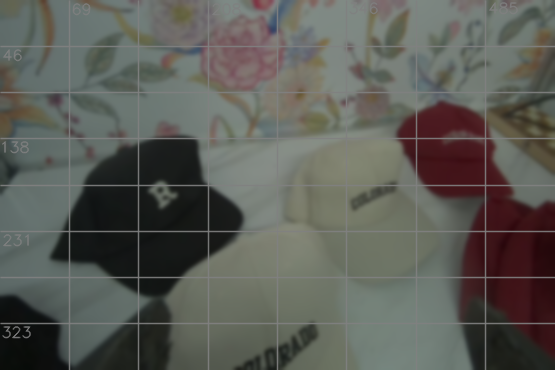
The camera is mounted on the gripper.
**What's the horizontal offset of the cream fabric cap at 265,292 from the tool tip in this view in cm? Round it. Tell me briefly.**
Best guess: 5cm left.

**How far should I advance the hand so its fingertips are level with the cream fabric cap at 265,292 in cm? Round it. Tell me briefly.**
Approx. 12cm.

